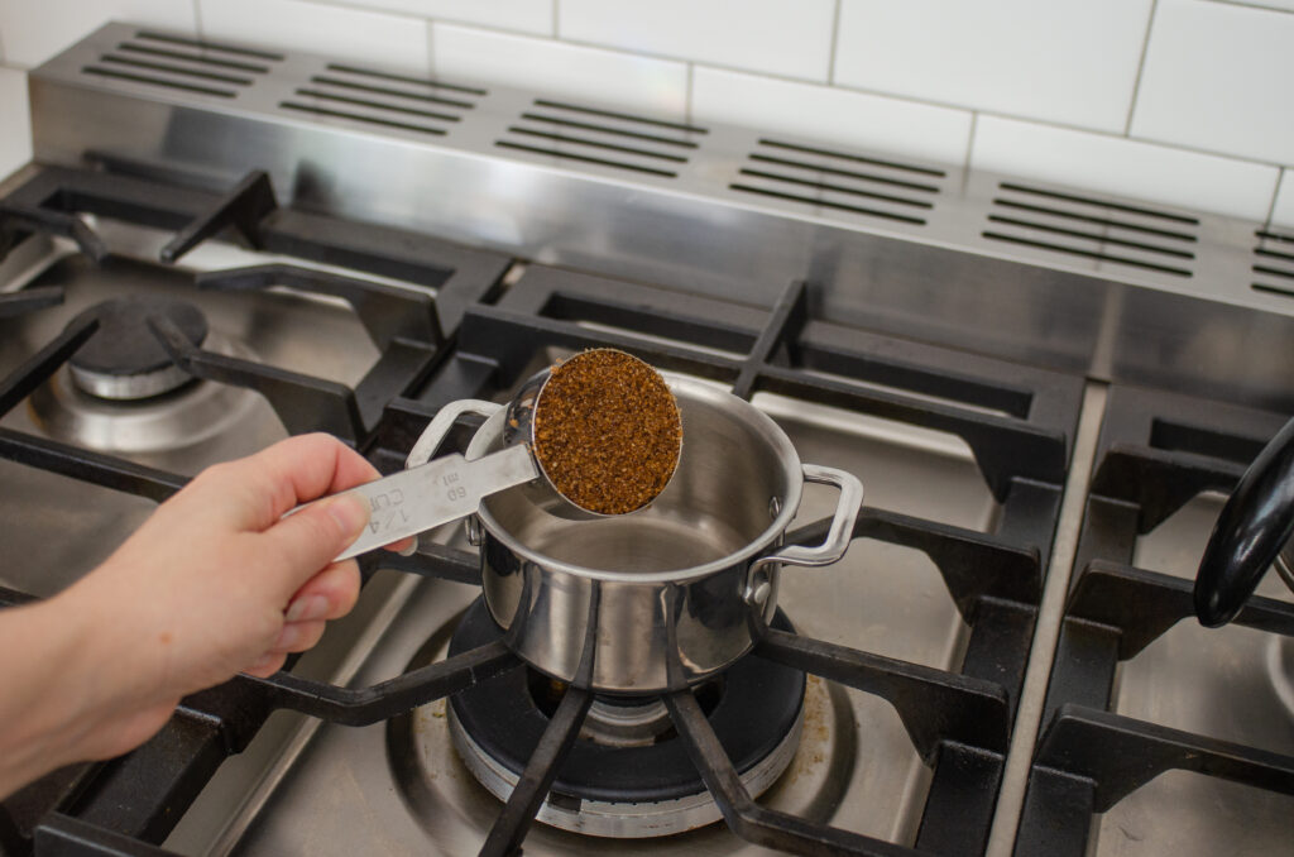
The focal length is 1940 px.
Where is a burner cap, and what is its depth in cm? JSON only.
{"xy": [133, 349], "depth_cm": 87.7}
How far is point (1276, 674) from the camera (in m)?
0.779
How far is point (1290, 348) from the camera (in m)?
0.858
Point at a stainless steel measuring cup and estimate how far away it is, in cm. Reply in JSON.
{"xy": [464, 475], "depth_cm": 67.3}
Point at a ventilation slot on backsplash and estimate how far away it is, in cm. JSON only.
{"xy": [1094, 228], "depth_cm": 90.7}
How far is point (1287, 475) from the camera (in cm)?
65.6
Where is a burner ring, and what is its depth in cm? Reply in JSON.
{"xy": [626, 767], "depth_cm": 70.4}
